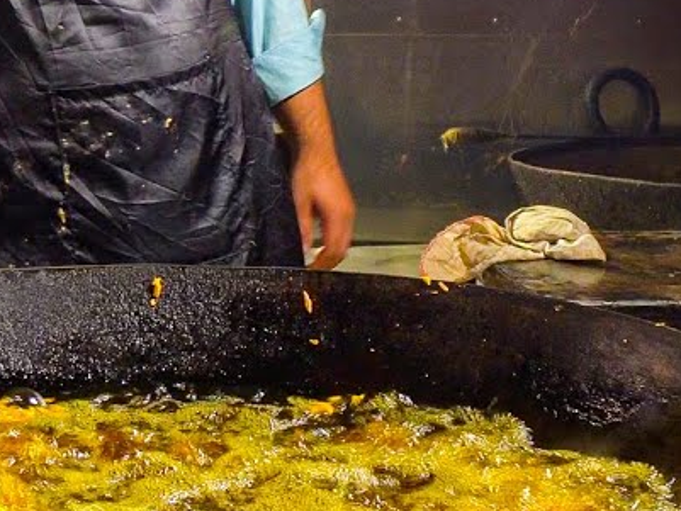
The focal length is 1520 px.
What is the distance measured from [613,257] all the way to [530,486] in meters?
0.95

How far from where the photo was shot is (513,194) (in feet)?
12.1

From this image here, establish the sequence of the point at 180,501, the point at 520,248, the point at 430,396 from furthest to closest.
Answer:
the point at 520,248, the point at 430,396, the point at 180,501

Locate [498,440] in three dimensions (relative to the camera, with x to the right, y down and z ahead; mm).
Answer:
(149, 179, 1554)

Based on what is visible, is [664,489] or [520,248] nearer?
[664,489]

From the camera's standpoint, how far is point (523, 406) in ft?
5.23

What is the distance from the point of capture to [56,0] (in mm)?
2354

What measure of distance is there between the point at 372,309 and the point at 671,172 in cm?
192

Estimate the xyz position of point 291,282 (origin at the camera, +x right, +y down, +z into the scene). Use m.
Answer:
(-0.06, 0.03, 1.69)

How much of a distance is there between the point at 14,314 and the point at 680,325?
35.3 inches

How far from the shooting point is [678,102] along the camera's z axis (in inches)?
150

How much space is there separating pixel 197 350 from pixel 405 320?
0.75ft

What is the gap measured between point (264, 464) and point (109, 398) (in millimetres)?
239

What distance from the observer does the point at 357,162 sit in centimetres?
361

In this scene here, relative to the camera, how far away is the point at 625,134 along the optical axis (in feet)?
11.2

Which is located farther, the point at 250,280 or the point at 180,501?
the point at 250,280

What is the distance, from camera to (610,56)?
3718 millimetres

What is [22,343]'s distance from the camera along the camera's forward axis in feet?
5.35

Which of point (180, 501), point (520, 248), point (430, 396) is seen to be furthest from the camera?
point (520, 248)

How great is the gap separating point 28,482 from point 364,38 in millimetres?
2291

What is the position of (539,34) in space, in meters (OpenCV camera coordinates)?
(0.46, -0.52, 3.65)

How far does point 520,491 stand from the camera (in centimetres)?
144

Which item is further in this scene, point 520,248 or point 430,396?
point 520,248
